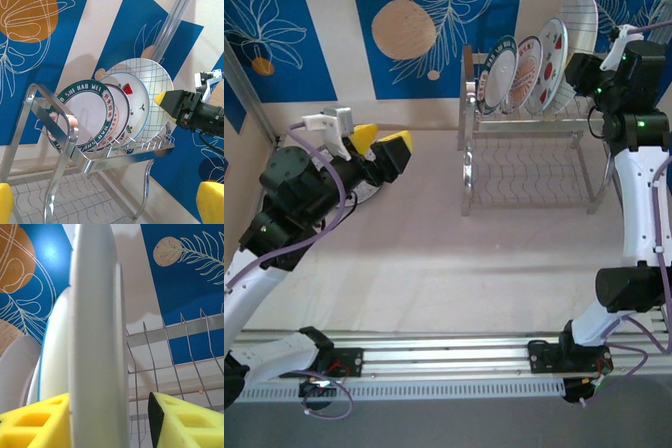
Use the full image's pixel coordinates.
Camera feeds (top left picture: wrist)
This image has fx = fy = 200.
Projected onto the approach axis, the distance from the fingertips to the white grid-lined plate @ (159, 80) comes to 413 mm.
Projected onto the approach axis, the distance from the fingertips to the watermelon plate @ (133, 107) comes to 378 mm.
Projected onto the approach axis, the distance from the fingertips to the dark-rimmed lettered plate @ (86, 115) comes to 335 mm.
To line up with the watermelon plate @ (133, 107), the gripper must shift right.
Aligning the TCP with the white grid-lined plate @ (159, 80) requires a shift to the right.
